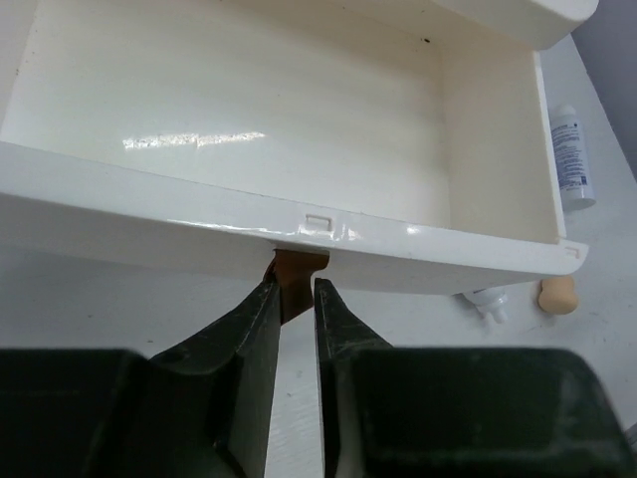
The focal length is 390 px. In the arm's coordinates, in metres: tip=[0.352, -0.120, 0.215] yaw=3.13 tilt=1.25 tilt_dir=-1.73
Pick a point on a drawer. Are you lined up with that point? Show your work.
Drawer: pixel (300, 224)
Spot straight below the gripper: (296, 286)
Error right in the picture ≈ -0.008 m
Error up in the picture ≈ 0.015 m
Picture right, in the arm's axes = (cos(yaw), sin(yaw)) = (cos(3.13), sin(3.13)) = (-1.000, 0.012)
Picture up, in the arm's axes = (-sin(yaw), cos(yaw)) = (-0.012, -1.000)
Move = error right × picture right + error up × picture up = -0.008 × (-1.000, 0.012) + 0.015 × (-0.012, -1.000) = (0.008, -0.015) m
New position = tip + move = (0.352, -0.120) + (0.008, -0.015) = (0.360, -0.135) m
Length of the move = √(0.008² + (-0.015)²) = 0.017 m
Lined up (within 0.02 m)? 0.017 < 0.02, so yes
